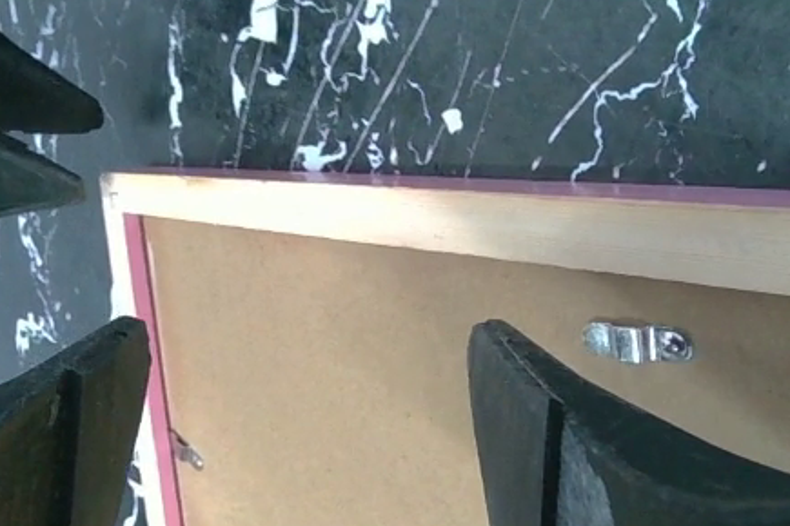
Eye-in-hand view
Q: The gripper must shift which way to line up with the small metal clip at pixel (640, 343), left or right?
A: Right.
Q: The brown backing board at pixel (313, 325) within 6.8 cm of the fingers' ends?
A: No.
